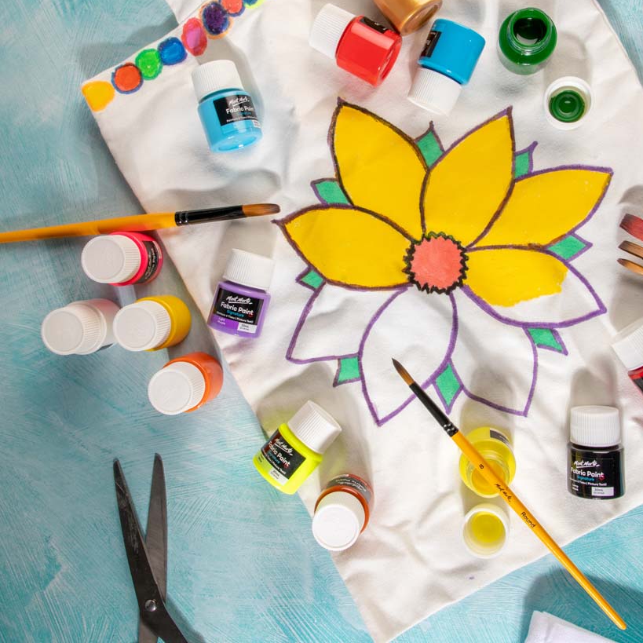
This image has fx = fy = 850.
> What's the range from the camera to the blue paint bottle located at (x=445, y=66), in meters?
The blue paint bottle located at (x=445, y=66) sits about 0.481m away.
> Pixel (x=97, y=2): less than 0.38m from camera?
No.
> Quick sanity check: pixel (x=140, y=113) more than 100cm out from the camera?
No.
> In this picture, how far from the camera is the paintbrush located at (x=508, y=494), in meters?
That's 0.472m.
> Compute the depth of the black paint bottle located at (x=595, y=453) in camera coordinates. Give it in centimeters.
Roughly 47.9cm.
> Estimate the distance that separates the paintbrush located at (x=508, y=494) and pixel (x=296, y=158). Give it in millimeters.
Around 228mm.
